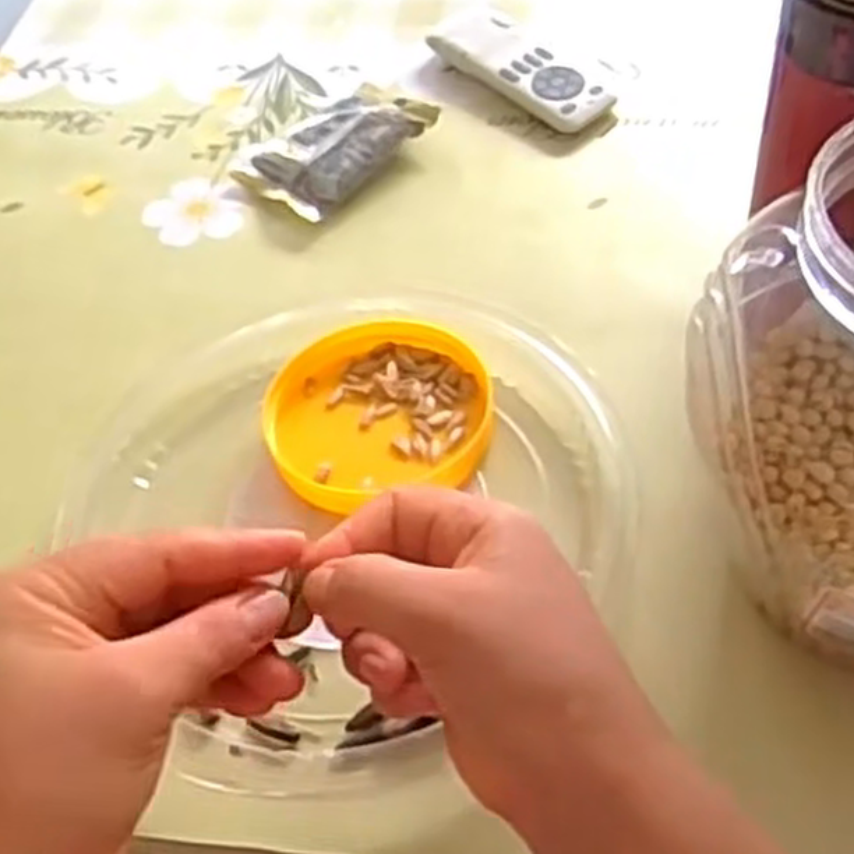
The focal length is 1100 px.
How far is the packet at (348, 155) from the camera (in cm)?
61.2
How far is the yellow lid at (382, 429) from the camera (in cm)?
48.4
